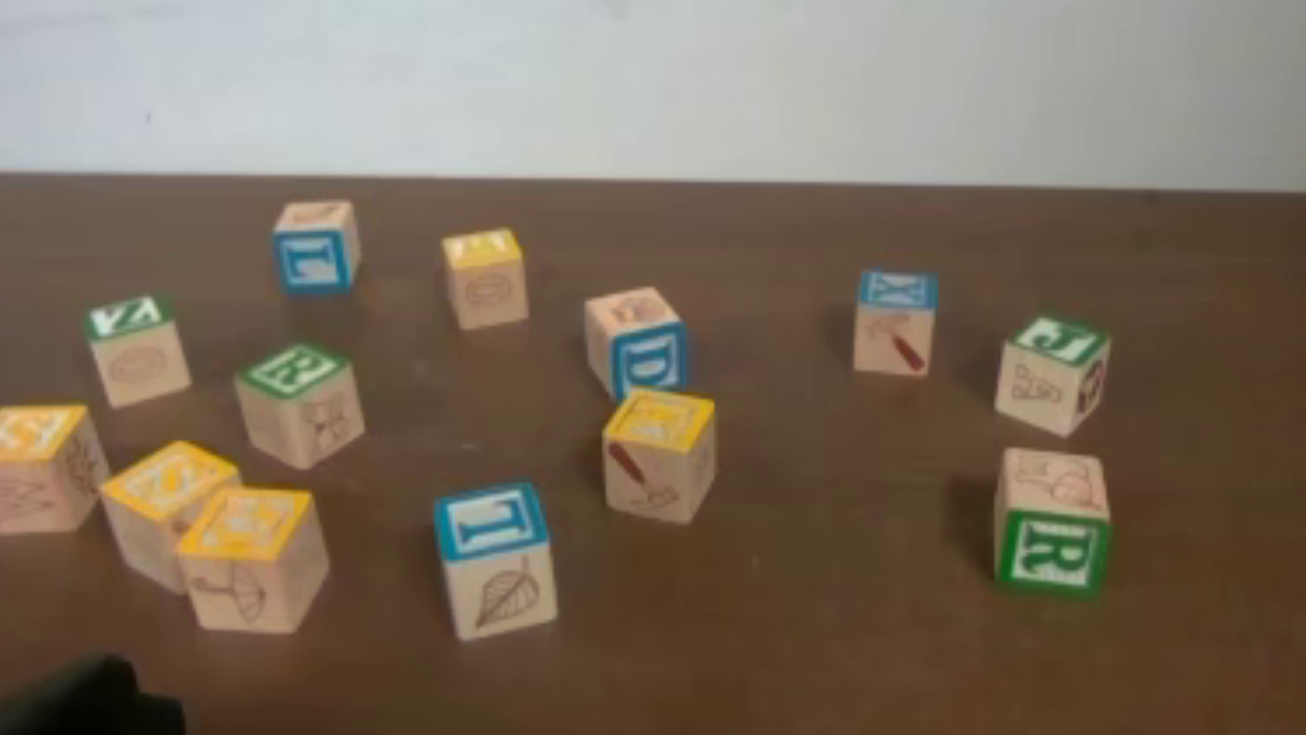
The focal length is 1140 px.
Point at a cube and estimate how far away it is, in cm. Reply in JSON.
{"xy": [491, 537], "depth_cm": 32.7}
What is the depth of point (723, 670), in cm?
32.2
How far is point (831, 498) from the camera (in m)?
0.388
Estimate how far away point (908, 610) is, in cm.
34.2
